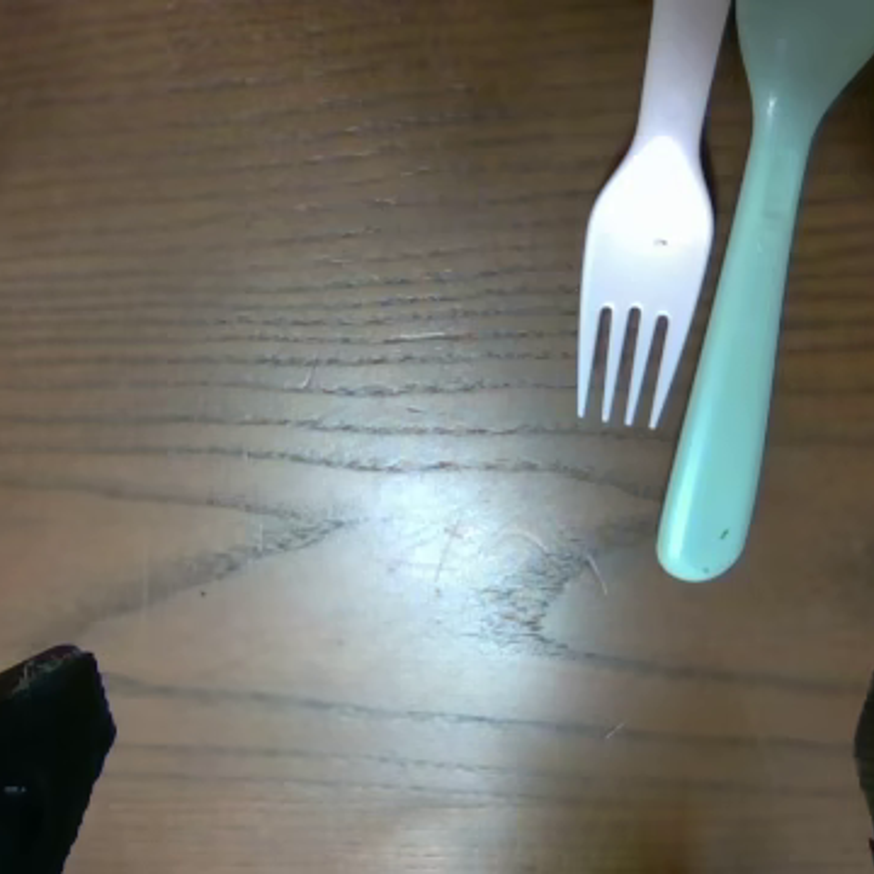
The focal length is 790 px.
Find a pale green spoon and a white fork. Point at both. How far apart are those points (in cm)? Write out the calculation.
Pale green spoon: at (809, 40), depth ≈ 14.5 cm
White fork: at (654, 219), depth ≈ 15.9 cm
Offset across the image ≈ 4.0 cm
Depth offset = 15.9 - 14.5 = 1.4 cm
Straight-line distance = √(offset across the image² + depth offset²) = √(4.0² + 1.4²) = 4.2 cm
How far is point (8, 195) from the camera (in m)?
0.18
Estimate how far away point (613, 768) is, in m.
0.22
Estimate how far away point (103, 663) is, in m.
0.23
